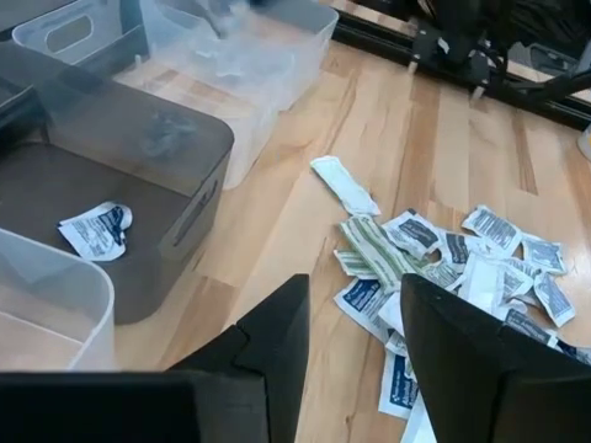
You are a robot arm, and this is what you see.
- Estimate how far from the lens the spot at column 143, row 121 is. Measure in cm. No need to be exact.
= 31
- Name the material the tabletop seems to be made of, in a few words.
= Light-coloured wood
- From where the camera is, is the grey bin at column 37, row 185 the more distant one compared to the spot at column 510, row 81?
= no
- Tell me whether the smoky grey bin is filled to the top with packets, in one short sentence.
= No, the smoky grey bin is mostly empty.
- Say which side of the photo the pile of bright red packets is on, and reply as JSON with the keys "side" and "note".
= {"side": "right", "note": "The packets in the pile are not bright red; they are mostly white and blue, with some green-striped ones."}
